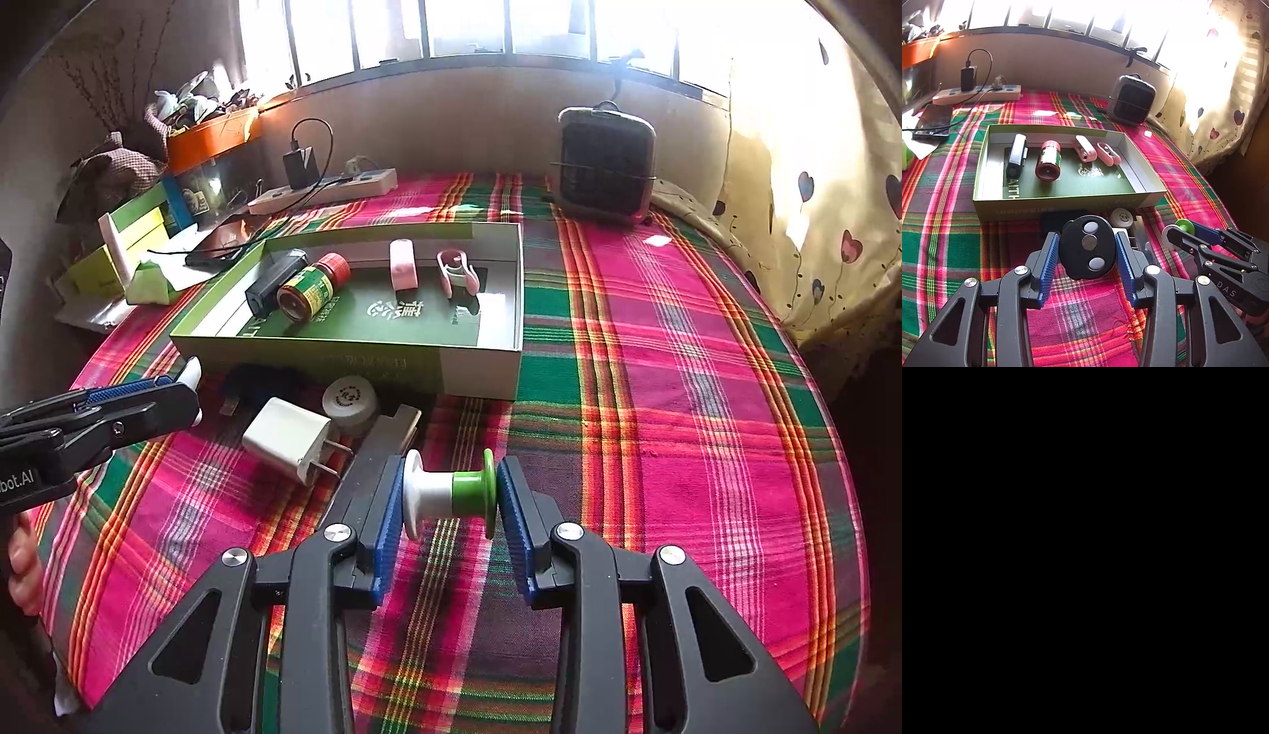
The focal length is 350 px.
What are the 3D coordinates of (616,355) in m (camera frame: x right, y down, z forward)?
(0.102, -0.014, 0.194)

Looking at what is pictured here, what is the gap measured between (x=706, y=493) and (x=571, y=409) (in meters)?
0.086

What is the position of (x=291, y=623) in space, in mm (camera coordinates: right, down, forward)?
(-29, 46, 48)

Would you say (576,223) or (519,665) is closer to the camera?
(519,665)

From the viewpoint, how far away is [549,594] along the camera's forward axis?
0.064 metres

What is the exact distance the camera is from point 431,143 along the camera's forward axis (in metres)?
0.506

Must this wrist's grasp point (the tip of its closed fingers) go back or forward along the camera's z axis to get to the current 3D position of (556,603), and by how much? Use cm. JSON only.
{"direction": "back", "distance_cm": 6.4}

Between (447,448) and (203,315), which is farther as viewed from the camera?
(203,315)

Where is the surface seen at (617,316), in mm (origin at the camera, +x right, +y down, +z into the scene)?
(120, -44, 223)

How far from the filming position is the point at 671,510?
12.7 cm

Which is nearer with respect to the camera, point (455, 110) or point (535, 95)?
point (535, 95)

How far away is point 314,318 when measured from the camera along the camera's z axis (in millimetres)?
240

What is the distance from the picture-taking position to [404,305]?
240 millimetres

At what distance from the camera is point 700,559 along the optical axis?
10.8 centimetres

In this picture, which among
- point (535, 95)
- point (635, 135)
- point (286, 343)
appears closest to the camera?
point (286, 343)

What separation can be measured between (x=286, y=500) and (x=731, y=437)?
23.9 cm

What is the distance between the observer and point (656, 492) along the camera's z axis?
134mm

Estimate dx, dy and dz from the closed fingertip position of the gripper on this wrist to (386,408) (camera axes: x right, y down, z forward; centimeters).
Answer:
(-3.4, -2.1, 5.1)

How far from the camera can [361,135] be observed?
51.9 centimetres

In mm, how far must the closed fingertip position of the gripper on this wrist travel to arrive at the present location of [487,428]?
44

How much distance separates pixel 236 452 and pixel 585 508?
18.2 centimetres

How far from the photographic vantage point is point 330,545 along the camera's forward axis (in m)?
0.072

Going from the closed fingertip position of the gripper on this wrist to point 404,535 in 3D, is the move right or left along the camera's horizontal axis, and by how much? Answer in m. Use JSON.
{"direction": "left", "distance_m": 0.020}

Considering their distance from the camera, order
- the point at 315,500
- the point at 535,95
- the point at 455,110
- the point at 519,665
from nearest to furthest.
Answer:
the point at 519,665
the point at 315,500
the point at 535,95
the point at 455,110

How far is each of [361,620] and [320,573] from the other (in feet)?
0.232

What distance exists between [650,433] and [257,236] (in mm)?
490

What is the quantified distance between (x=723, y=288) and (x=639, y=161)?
15.7 centimetres
